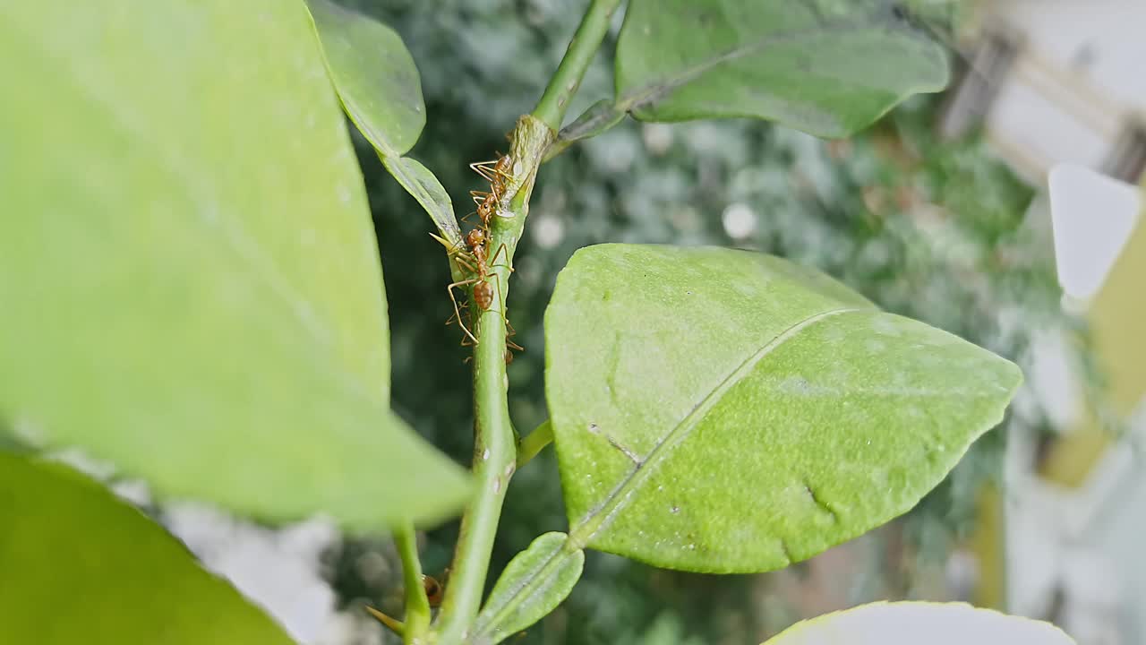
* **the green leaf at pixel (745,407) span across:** 35 millimetres.
